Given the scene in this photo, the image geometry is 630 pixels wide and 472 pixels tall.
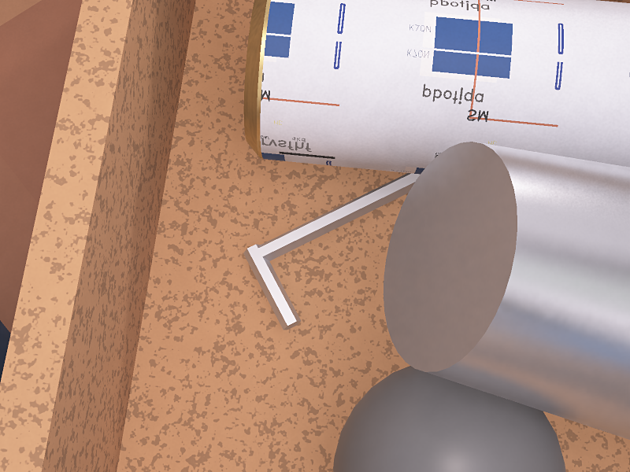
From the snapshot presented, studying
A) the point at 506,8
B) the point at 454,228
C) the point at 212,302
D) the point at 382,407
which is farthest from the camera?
the point at 212,302

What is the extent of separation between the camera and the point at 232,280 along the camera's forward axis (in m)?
0.275

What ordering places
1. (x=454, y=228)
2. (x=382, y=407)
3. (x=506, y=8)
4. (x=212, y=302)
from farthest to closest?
(x=212, y=302), (x=506, y=8), (x=382, y=407), (x=454, y=228)

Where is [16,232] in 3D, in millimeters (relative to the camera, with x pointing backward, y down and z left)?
(-282, -1, 92)

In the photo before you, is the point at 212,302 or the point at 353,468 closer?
the point at 353,468

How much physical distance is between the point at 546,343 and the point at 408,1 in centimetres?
10.7

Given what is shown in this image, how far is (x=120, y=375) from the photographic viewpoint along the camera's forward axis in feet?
0.816

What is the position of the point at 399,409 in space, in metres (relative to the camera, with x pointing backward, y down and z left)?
(-0.213, 0.040, -0.020)

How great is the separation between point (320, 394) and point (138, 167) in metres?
0.082

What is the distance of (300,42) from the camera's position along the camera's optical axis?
0.783 ft

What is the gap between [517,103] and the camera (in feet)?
0.782

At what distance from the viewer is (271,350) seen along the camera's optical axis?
0.268 metres

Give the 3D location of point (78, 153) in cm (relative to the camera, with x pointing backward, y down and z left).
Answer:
(-20.9, -1.9, 5.4)

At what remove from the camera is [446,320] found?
190mm

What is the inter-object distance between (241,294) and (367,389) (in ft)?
0.152

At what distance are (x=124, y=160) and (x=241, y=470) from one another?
9.2 centimetres

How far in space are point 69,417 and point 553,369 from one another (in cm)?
10.4

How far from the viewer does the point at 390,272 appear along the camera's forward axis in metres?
0.216

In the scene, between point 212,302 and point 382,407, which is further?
point 212,302

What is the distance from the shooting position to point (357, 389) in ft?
0.867

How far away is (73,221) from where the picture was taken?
8.03 inches

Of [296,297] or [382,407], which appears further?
[296,297]

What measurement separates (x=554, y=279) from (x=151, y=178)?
130 mm
